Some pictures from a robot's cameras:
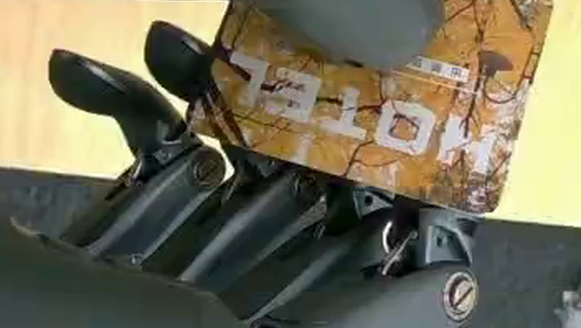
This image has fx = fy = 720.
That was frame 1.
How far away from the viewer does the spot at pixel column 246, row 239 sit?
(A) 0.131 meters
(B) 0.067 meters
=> A
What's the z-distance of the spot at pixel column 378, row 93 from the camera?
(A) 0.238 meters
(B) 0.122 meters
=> B
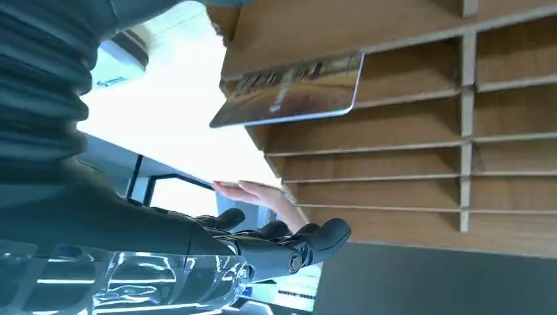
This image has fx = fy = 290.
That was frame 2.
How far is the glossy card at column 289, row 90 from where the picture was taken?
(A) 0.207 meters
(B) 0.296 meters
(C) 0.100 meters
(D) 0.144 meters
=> C
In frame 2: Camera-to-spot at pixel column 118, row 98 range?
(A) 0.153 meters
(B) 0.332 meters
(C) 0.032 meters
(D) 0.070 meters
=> B
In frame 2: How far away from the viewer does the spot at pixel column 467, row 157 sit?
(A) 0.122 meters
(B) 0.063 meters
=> A
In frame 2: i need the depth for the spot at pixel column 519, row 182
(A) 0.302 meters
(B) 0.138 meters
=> B
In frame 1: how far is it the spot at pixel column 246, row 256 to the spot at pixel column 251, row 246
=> 0.002 meters
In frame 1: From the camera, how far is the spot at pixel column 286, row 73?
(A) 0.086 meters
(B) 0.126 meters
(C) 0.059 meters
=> B
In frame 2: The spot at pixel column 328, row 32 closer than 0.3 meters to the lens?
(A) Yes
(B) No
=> A
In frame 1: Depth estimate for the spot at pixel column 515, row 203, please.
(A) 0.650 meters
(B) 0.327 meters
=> B
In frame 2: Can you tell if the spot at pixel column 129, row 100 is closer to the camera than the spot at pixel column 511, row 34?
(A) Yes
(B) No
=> B
